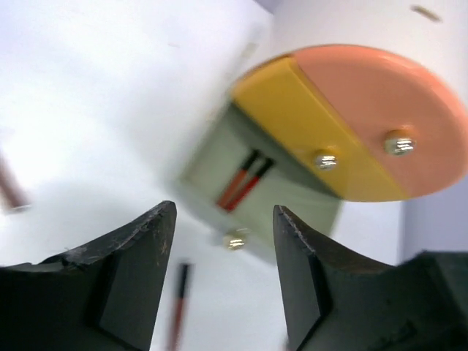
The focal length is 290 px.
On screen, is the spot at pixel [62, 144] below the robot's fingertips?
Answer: no
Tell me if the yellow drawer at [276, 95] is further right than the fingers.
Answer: yes
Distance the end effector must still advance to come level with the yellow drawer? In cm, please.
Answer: approx. 14.3 cm
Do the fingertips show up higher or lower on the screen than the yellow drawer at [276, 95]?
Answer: lower
